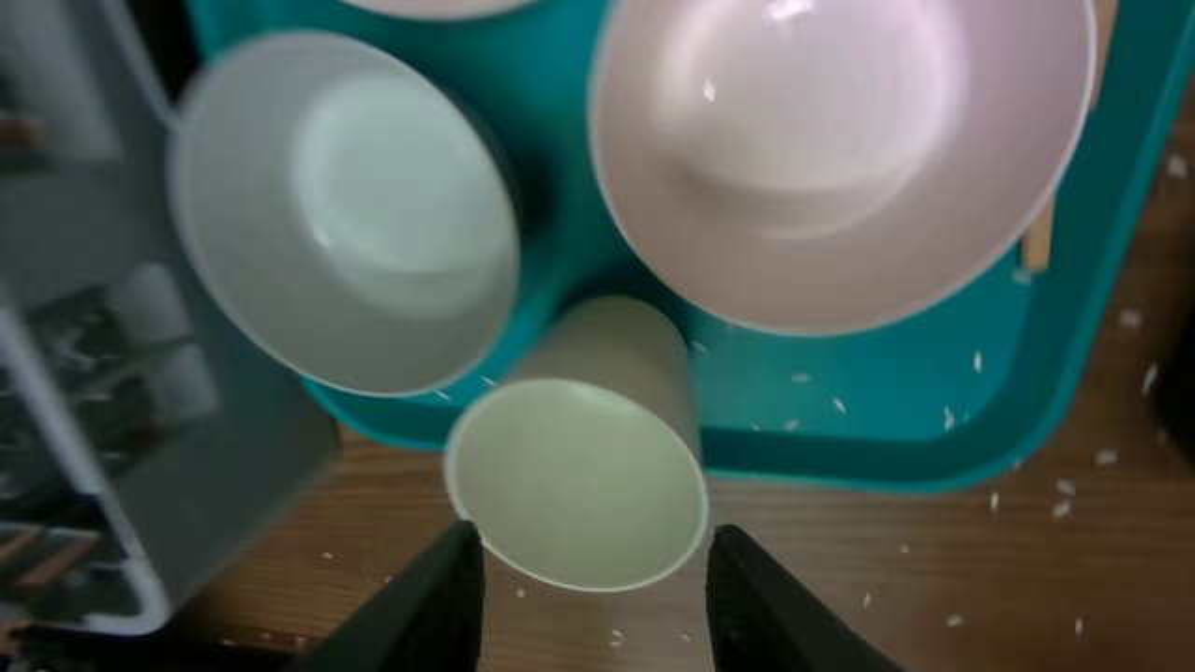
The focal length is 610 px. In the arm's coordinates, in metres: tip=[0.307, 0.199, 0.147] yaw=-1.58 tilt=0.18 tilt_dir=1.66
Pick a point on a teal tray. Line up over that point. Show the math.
Teal tray: at (508, 62)
Spot straight below the gripper: (664, 259)
Offset right in the picture ≈ -0.057 m
Offset up in the picture ≈ 0.067 m
Picture right, in the arm's axes = (cos(yaw), sin(yaw)) = (cos(-1.58), sin(-1.58)) = (-0.009, -1.000)
Picture up, in the arm's axes = (-sin(yaw), cos(yaw)) = (1.000, -0.009)
Move = offset right × picture right + offset up × picture up = -0.057 × (-0.009, -1.000) + 0.067 × (1.000, -0.009) = (0.068, 0.056) m
New position = tip + move = (0.307, 0.199) + (0.068, 0.056) = (0.375, 0.255) m
Distance to move = √(0.068² + 0.056²) = 0.088 m
Lined up already (within 0.02 m)? 0.088 ≥ 0.02, so no
